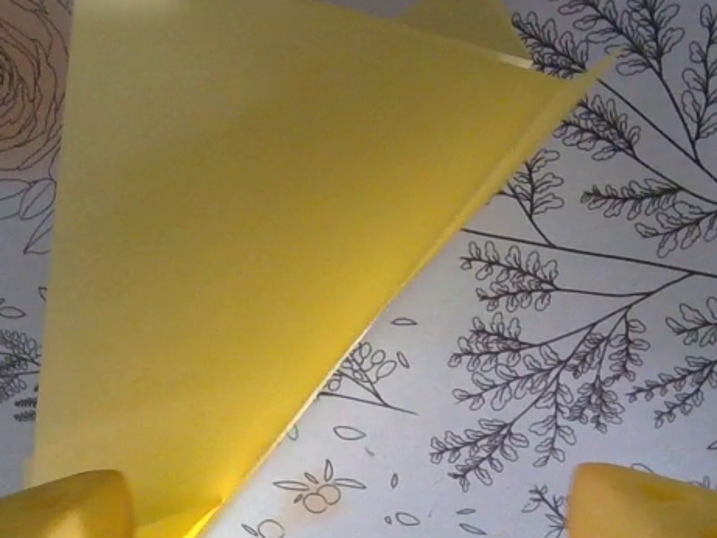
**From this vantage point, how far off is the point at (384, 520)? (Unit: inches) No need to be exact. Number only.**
5

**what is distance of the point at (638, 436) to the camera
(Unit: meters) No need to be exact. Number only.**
0.12

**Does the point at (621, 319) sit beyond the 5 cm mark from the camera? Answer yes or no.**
yes

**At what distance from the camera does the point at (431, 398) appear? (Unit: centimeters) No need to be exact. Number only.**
13

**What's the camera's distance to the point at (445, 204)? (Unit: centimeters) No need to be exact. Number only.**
12

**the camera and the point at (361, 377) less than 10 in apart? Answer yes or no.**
yes

